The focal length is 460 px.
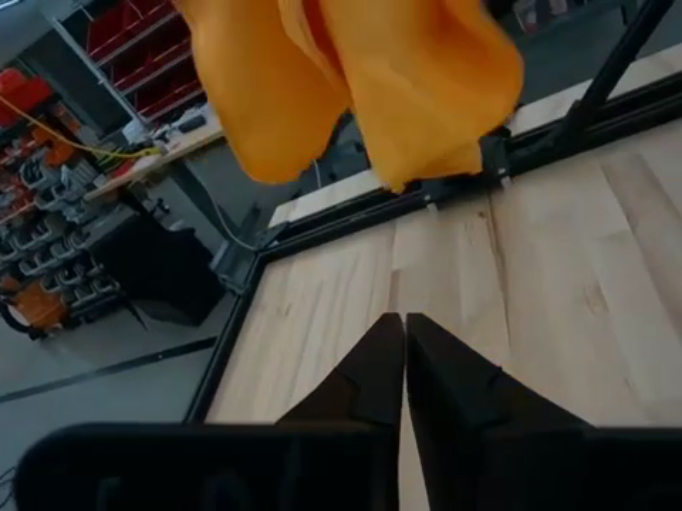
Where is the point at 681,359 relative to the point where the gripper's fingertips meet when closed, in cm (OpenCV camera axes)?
(24.9, 6.2, 23.1)

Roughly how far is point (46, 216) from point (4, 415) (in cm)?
128.9

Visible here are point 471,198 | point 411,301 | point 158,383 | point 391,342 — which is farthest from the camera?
point 158,383

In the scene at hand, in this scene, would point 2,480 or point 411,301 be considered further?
point 2,480

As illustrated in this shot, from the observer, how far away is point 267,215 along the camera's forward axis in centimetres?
308.1

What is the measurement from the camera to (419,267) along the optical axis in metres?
0.585

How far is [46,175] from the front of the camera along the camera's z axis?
8.584ft

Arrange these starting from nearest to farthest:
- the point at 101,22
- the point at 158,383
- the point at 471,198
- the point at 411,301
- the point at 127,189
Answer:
the point at 411,301 < the point at 471,198 < the point at 158,383 < the point at 127,189 < the point at 101,22

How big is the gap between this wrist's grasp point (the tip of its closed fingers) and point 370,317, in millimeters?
462

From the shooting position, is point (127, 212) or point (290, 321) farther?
point (127, 212)

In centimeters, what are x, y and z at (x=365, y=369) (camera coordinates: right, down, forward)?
(0.4, 1.9, 7.5)

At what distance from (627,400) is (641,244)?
172 millimetres

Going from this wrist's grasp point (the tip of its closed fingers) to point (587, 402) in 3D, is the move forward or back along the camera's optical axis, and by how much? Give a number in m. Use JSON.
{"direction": "forward", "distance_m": 0.247}

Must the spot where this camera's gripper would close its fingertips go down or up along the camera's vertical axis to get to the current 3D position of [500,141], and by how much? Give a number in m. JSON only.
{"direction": "up", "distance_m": 0.181}

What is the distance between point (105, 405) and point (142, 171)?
1.232 m

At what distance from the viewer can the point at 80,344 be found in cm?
318.7

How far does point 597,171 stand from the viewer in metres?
0.542

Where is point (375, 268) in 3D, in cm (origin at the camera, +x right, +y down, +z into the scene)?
(4.9, 1.9, 63.2)

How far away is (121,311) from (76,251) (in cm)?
53.2

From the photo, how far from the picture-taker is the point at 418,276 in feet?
1.885

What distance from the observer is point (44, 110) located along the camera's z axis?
8.303ft

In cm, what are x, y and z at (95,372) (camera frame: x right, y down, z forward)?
(-144.0, 69.2, 278.4)

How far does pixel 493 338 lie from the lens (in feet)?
1.468

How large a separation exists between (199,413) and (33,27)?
519.4cm

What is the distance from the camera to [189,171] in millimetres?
2601

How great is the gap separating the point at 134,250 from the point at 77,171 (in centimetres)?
73.1

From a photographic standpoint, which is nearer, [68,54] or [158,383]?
[158,383]
